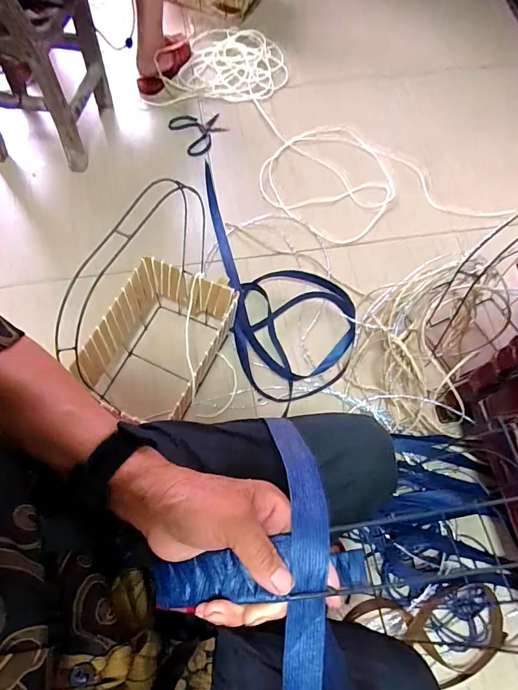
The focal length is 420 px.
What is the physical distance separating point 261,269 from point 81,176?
766mm

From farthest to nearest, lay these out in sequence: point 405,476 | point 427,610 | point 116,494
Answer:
point 405,476
point 427,610
point 116,494

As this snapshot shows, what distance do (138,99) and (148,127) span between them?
70mm

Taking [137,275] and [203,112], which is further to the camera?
[203,112]

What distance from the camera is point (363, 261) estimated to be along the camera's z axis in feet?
4.010

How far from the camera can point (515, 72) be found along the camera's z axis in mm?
1491

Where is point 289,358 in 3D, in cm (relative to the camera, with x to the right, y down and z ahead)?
(6.8, 3.8, 98.8)

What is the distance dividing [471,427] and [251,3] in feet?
4.728

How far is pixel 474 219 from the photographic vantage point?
1231 millimetres

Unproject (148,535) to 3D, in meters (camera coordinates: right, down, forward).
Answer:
(-0.076, 0.132, 0.271)

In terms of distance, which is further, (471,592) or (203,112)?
(203,112)

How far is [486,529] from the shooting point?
0.849 metres

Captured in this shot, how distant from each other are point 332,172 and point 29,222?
1.090 meters

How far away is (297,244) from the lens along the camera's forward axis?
3.822 feet

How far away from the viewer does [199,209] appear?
0.773 m

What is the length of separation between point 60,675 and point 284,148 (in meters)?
1.285

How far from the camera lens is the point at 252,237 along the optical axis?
1.153 meters

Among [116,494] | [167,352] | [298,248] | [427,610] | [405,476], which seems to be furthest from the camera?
[298,248]

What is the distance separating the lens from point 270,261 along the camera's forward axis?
1.131 metres

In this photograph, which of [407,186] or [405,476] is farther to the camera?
[407,186]

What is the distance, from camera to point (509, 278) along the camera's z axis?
1.087m

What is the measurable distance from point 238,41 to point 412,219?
755mm

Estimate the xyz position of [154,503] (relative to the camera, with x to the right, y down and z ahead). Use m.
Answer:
(-0.069, 0.105, 0.262)
